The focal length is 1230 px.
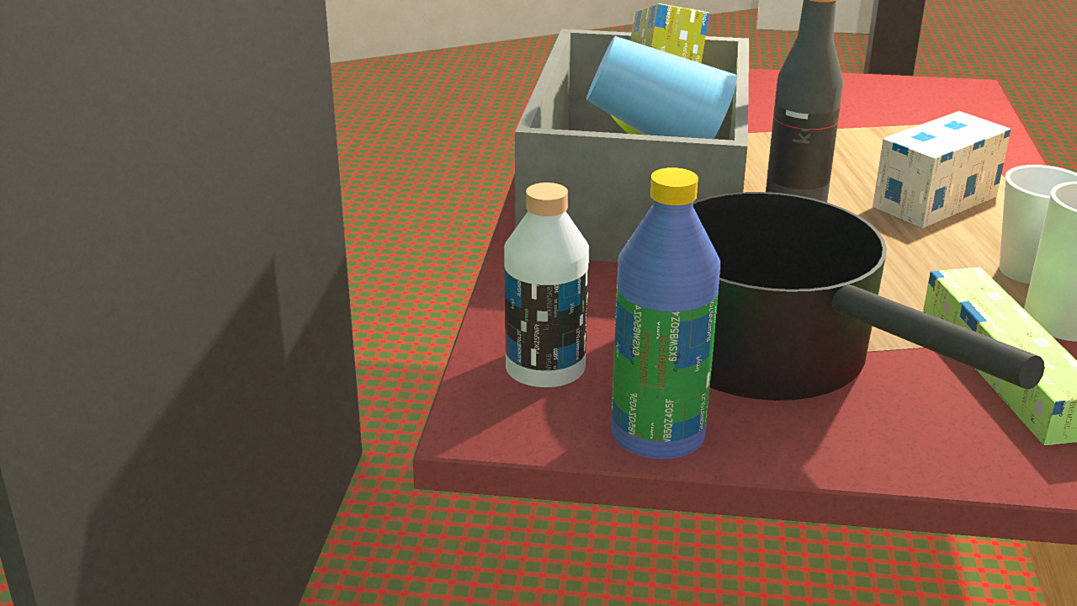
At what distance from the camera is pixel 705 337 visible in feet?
2.69

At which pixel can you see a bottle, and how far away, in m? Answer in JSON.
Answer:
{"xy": [546, 292], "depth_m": 0.894}

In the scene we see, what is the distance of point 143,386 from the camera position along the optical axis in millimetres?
1135

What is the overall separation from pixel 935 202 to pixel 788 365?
1.174 feet

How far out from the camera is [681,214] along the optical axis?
2.586 ft

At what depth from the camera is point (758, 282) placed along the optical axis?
1054mm

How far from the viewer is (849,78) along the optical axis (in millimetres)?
1548

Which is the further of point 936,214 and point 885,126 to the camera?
point 885,126

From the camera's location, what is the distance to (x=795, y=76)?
43.77 inches

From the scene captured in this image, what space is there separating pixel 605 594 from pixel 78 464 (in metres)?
0.88

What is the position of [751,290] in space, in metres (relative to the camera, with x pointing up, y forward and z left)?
(0.009, 0.876, -0.152)

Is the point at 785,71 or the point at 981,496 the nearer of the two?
the point at 981,496

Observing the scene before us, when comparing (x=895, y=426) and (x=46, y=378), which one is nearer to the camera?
(x=895, y=426)

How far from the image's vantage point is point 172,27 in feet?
3.76

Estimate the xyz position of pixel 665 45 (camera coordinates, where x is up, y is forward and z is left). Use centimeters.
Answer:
(25.3, 120.2, -12.5)

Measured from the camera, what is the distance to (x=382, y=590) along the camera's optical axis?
1.71 m

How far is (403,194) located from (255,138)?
1464mm

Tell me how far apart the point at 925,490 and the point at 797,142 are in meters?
0.41
